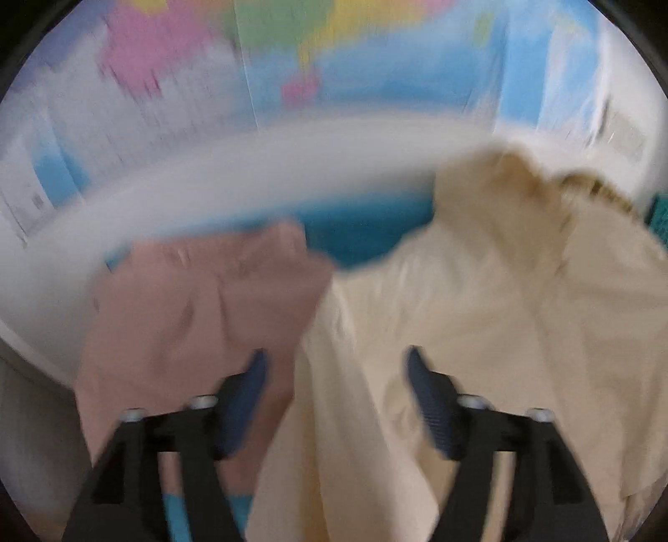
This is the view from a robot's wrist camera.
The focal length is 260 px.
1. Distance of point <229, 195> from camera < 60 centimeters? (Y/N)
Y
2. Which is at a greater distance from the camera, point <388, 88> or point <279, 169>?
point <279, 169>
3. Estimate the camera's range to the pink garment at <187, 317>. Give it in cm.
17.2 centimeters
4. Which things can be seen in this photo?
A pink cloth item, cream cloth, a colourful map, something blue behind the cloth, and two black gripper fingers.
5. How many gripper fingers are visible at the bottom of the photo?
Two fingers
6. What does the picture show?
A gripper with two dark fingers is in front of pink and cream fabric, with a colourful map on the pale surface behind.
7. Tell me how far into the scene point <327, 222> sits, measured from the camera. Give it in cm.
26.3 centimeters
